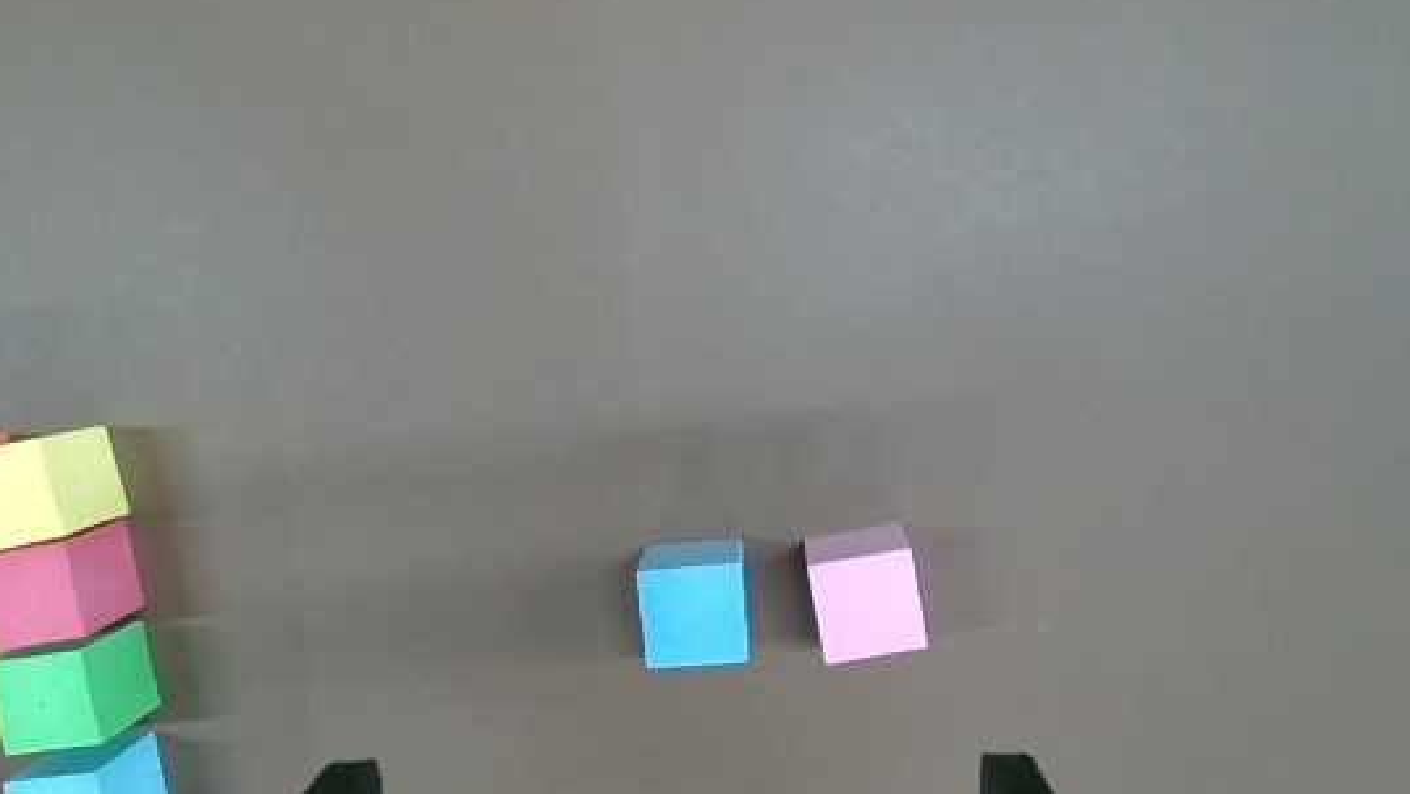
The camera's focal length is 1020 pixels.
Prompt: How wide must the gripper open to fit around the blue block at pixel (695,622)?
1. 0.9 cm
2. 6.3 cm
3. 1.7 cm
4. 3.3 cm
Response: 2

